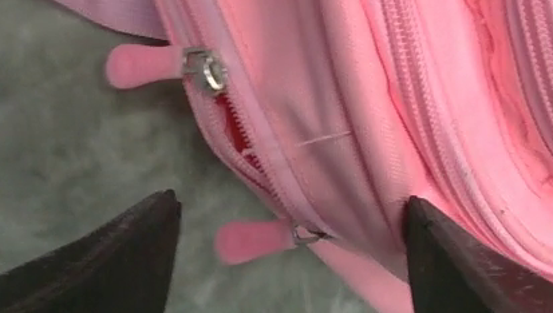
[request] From the camera, how far is the spot at (360,54)?
[reply] around 12.8 centimetres
[request] What depth would a depth sensor at the camera report for the spot at (536,131)?
[reply] around 14.5 centimetres
[request] Pick the farther one: the spot at (208,149) or the spot at (264,75).
[reply] the spot at (208,149)
[request] I want to know how far the spot at (445,109) is from the camera.
[reply] around 13.2 centimetres
[request] Compute the depth of the spot at (540,145) in camera coordinates.
[reply] around 14.8 centimetres
[request] Depth reading at the spot at (323,44)?
[reply] around 13.4 centimetres
[request] How far off is the spot at (323,44) from the spot at (445,109)?
[reply] around 3.2 centimetres
[request] Compute the norm of the vector from the spot at (264,75) to the spot at (360,54).
[reply] around 2.9 centimetres
